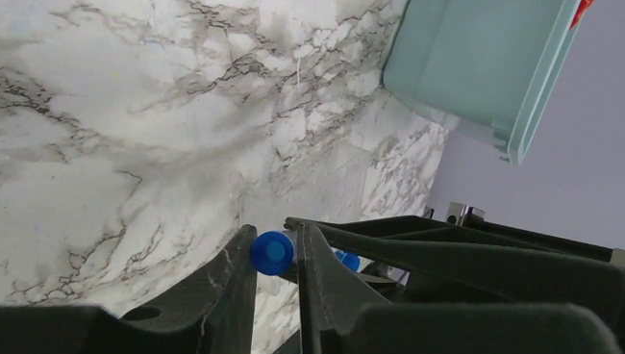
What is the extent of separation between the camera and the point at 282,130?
30.8 cm

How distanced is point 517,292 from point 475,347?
12.8 cm

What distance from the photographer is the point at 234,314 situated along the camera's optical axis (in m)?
0.081

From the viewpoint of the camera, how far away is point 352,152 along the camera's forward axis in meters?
0.434

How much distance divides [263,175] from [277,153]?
20 millimetres

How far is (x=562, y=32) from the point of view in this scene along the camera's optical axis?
332 mm

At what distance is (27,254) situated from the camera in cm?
17.2

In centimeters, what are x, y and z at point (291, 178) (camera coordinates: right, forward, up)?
(-1.7, 34.5, -0.1)

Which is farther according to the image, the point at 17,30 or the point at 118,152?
the point at 118,152

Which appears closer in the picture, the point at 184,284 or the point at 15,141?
the point at 184,284

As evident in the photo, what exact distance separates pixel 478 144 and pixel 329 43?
0.593m

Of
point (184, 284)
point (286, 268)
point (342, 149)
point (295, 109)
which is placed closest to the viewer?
point (184, 284)

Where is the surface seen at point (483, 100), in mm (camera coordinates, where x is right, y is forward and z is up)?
(147, 364, 66)

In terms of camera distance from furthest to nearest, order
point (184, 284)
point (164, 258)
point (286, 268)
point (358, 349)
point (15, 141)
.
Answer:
point (164, 258) → point (15, 141) → point (286, 268) → point (184, 284) → point (358, 349)

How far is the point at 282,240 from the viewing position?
12.5 centimetres

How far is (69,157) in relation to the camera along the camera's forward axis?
173 millimetres

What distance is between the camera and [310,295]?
0.282ft

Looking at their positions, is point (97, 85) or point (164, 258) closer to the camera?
point (97, 85)

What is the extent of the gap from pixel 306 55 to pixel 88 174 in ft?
0.567

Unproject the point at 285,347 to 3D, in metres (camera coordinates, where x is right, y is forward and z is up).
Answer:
(-0.031, 0.464, -0.192)

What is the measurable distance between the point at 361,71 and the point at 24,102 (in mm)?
286

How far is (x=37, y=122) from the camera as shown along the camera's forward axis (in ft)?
0.513

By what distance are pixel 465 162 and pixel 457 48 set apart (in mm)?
505
